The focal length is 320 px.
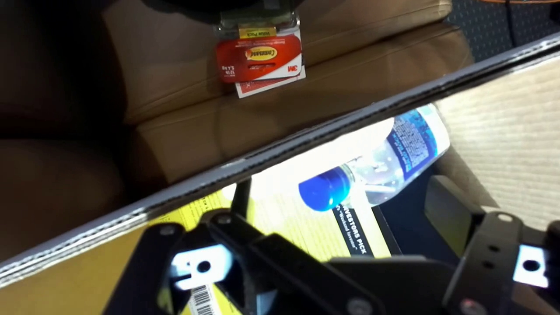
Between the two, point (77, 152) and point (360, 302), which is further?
point (77, 152)

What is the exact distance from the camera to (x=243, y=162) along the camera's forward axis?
4.90 inches

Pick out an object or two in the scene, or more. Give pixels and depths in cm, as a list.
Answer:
- yellow packet (284,223): 30.7 cm
- bottle (385,170): 22.3 cm
- couch (332,100): 41.4 cm
- blue cap (326,188): 19.9 cm

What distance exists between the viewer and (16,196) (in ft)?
0.68

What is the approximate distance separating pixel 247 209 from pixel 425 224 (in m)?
0.28

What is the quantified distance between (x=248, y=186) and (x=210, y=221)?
0.109ft

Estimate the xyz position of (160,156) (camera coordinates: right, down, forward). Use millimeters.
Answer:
(-146, -3, 386)

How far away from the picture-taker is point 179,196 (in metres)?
0.12

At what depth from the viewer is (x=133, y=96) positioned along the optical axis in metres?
0.38

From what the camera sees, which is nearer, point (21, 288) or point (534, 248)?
point (534, 248)

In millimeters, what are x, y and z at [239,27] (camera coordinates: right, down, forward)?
(-48, -148, 362)

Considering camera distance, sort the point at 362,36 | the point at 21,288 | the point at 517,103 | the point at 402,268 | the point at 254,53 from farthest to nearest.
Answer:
1. the point at 362,36
2. the point at 254,53
3. the point at 517,103
4. the point at 21,288
5. the point at 402,268

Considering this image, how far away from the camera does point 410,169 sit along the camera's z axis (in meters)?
0.24

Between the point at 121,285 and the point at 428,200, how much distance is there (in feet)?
0.46

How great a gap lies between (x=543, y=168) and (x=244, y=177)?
22.5 centimetres

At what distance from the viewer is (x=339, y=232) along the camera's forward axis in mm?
301

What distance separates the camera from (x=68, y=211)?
9.88 inches

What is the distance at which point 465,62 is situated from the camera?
44.8 cm
